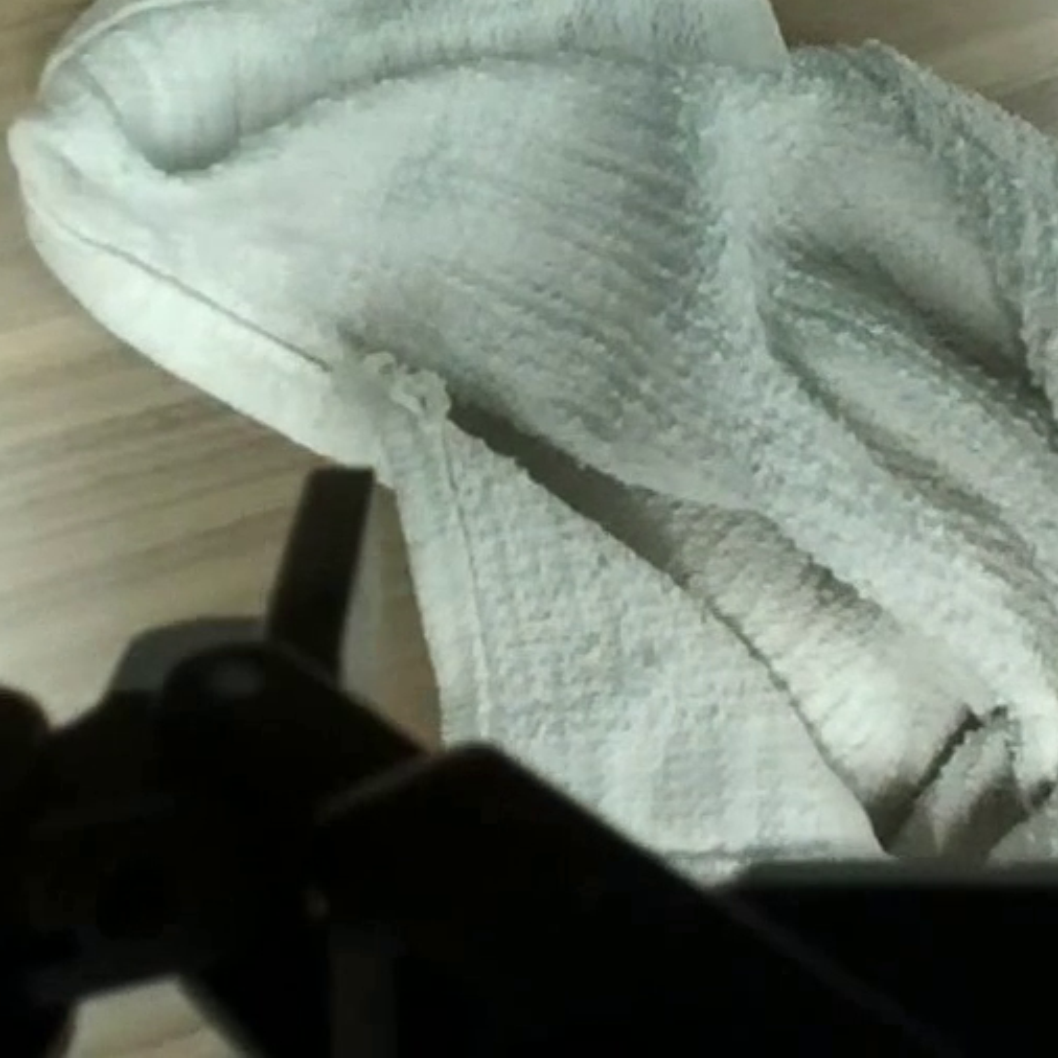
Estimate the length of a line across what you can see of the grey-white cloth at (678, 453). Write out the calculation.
Physical span ≈ 14.6 cm
Edge pixels: (443, 698), (1006, 113)
Apparent span = √((1006 − 443)² + (698 − 113)²) = 812 px
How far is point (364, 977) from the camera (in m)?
0.095
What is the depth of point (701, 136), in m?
0.251
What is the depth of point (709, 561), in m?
0.252
